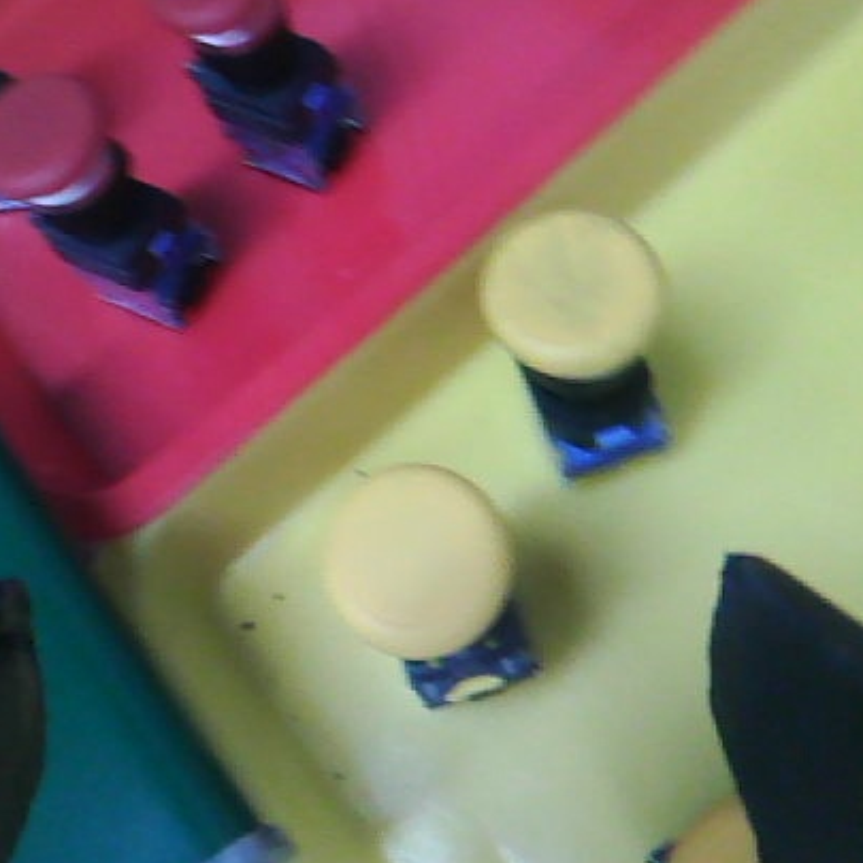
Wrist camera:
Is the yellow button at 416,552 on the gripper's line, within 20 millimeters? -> no
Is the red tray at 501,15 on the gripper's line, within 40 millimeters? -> no
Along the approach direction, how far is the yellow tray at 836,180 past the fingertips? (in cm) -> Looks like 19.9 centimeters.
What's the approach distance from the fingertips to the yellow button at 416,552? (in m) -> I'd say 0.080 meters.
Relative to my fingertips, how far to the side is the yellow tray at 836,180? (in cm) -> About 12.8 centimeters to the right.
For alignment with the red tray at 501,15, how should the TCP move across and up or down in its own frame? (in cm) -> The in-plane displacement from the gripper axis to the red tray at 501,15 amounts to 4.1 centimeters to the right and 5.6 centimeters up.
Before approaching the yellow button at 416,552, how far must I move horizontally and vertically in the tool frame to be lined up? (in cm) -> Move 0.7 centimeters to the right and 3.5 centimeters down.
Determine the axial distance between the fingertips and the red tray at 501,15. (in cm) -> Close to 27.0 centimeters.
